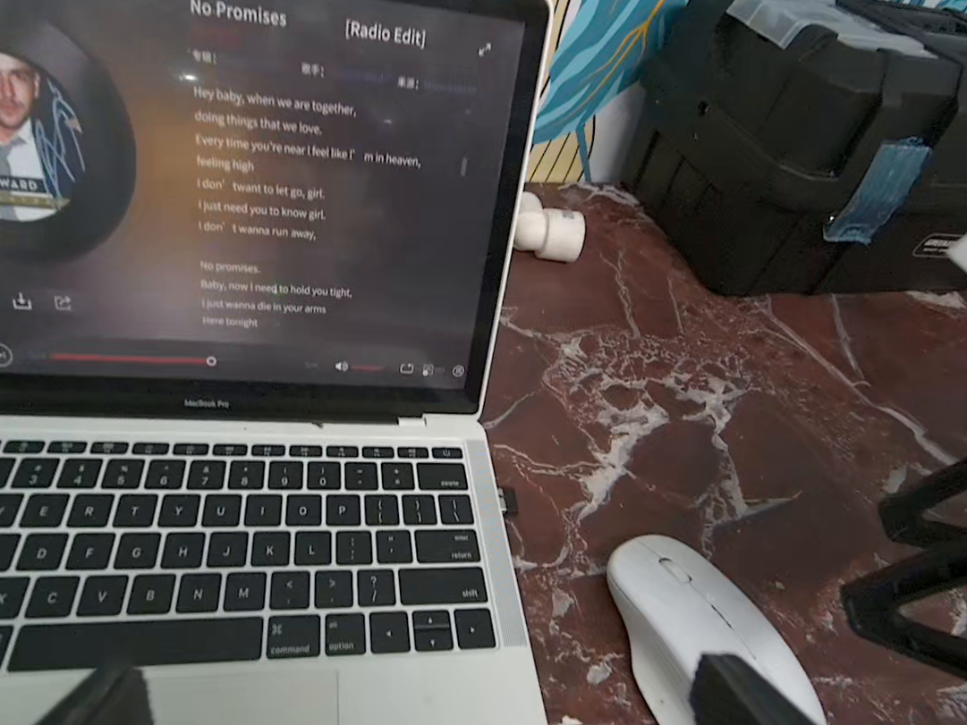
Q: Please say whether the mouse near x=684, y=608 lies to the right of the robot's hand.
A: Yes
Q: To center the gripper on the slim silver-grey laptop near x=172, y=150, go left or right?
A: left
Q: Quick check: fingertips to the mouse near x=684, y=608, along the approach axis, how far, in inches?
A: 5.0
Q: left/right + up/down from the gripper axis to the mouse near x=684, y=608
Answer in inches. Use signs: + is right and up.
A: [4.7, -5.3]
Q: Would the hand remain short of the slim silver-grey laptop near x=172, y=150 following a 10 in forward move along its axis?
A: No
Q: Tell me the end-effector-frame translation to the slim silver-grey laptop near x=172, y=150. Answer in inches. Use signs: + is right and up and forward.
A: [-4.2, 1.5, 8.1]
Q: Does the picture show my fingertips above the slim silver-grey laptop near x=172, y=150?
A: No
